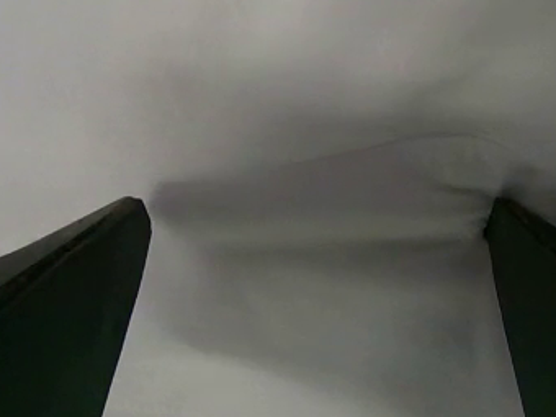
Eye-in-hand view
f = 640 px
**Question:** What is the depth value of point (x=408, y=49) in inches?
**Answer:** 5.1 inches

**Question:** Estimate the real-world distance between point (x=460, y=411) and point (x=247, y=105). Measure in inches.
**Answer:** 3.7 inches

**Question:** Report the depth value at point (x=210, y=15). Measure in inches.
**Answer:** 5.7 inches

